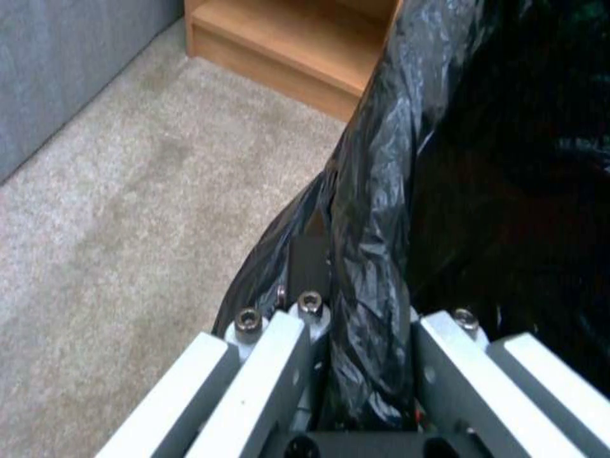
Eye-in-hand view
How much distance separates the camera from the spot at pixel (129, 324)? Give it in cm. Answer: About 34.8cm.
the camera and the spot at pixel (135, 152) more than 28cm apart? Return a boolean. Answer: true
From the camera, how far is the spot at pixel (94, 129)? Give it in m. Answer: I'd say 0.486m.
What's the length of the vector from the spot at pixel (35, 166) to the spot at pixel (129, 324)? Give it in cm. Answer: ~24.1cm
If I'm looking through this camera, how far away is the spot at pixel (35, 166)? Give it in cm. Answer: About 42.7cm.
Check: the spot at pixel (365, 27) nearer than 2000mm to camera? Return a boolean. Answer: true
